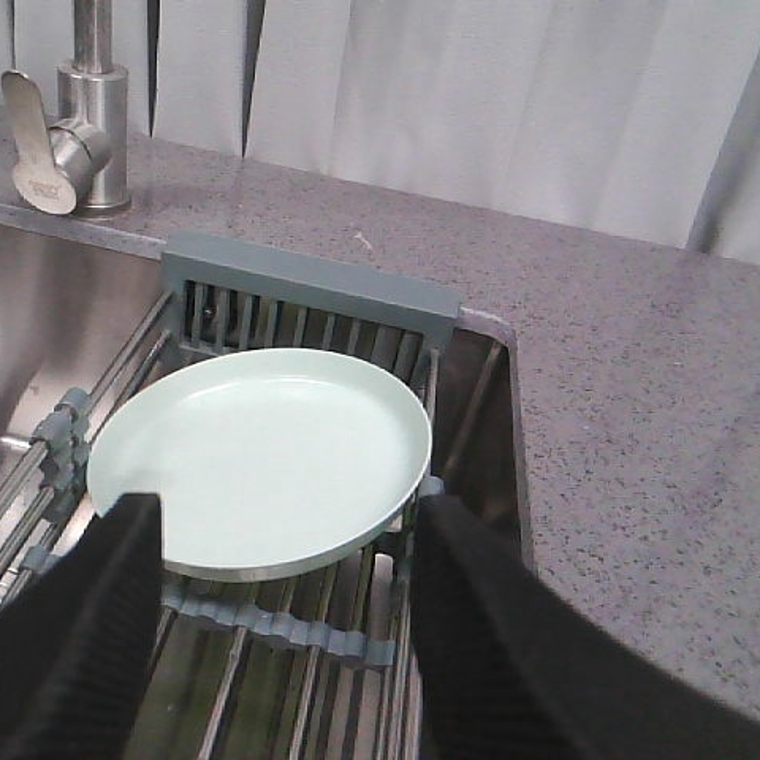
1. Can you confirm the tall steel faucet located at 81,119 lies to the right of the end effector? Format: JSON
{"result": false}
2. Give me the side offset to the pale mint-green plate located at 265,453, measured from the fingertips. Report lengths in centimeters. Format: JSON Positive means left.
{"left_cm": 1.3}
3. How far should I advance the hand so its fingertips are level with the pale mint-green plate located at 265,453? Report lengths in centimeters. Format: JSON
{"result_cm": 29.0}
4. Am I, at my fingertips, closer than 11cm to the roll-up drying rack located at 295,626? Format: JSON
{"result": false}
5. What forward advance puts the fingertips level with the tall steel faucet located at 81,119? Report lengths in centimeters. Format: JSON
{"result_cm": 42.1}
